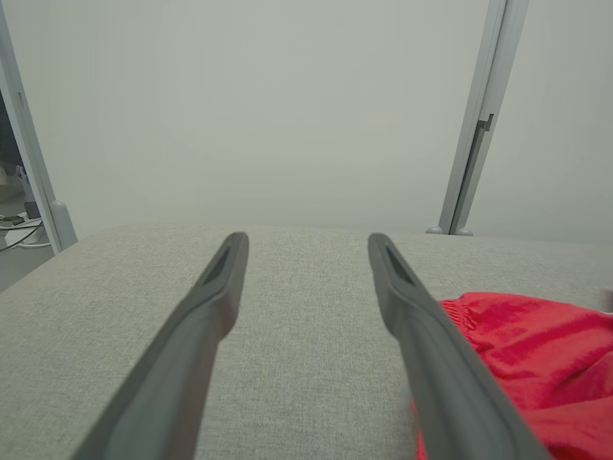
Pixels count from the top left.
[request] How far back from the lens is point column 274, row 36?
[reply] 601 mm
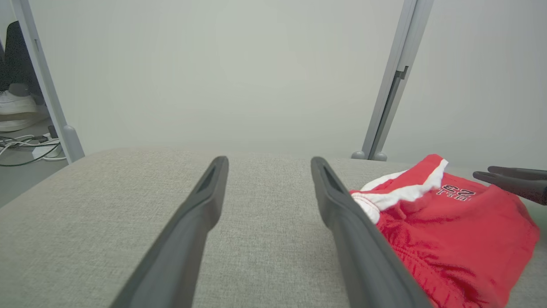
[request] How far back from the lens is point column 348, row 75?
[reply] 585 mm
